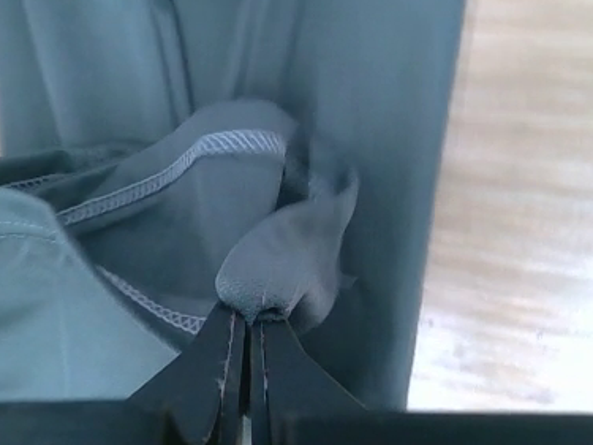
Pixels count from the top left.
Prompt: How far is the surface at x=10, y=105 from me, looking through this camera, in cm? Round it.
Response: I'd say 29 centimeters.

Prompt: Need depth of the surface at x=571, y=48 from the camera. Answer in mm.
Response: Around 230 millimeters.

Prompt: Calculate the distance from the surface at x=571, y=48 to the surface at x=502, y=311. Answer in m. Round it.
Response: Estimated: 0.10 meters.

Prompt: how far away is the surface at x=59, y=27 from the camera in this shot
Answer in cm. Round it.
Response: 27 centimeters or so.

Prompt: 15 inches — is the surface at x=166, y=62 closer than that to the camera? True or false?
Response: true

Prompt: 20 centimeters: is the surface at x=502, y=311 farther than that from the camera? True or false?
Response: true

